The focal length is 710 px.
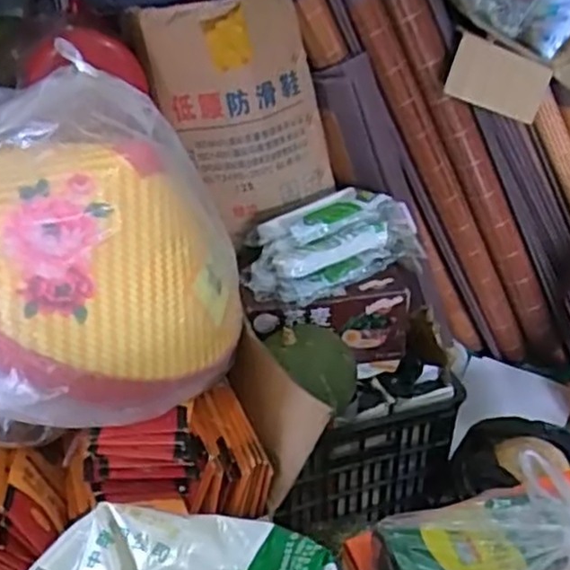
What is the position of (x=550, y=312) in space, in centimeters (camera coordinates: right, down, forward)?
(56.3, 5.9, 149.7)

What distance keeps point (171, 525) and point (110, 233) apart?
0.311 m

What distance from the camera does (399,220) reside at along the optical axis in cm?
113.7

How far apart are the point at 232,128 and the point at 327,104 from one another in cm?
16.5

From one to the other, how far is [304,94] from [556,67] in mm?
476

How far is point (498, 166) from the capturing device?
4.331 ft

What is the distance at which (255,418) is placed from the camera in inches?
35.70

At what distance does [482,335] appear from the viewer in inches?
59.91

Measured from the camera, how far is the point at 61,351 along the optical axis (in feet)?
2.401

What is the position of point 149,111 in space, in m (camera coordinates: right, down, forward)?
(-0.169, -0.216, 0.906)

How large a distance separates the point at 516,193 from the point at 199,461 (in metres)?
0.850

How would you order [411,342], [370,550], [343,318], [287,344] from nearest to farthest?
[370,550], [287,344], [343,318], [411,342]

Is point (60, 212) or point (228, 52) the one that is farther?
point (228, 52)

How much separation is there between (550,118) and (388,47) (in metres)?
0.331

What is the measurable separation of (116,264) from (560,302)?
3.420 ft

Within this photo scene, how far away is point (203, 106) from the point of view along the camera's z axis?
3.580 ft

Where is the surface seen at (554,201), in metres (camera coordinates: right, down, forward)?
(0.514, -0.159, 1.361)

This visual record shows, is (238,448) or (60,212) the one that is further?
(238,448)

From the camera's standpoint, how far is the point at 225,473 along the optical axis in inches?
33.41

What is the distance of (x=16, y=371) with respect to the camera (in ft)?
2.247

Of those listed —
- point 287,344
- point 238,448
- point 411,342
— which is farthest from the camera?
point 411,342

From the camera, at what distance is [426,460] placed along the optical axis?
1134 mm

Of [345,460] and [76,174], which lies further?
[345,460]
